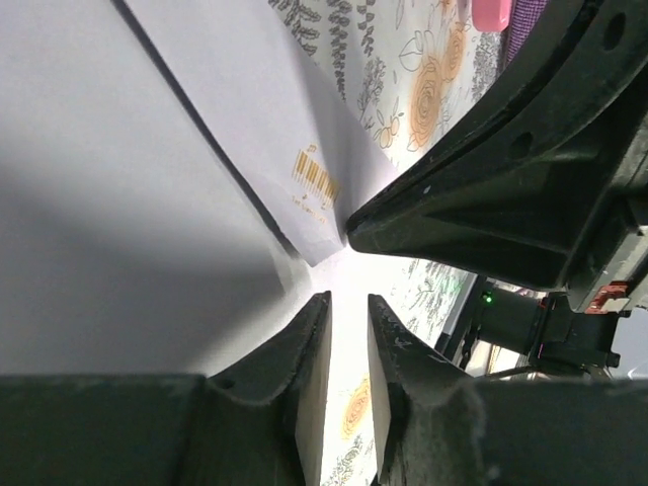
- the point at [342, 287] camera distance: 192 millimeters.
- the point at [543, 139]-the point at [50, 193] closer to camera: The point at [50, 193].
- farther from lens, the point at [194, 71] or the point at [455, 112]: The point at [455, 112].
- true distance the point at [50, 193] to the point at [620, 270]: 144 millimeters.
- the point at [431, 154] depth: 146 millimeters.
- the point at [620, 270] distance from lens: 122 millimeters.
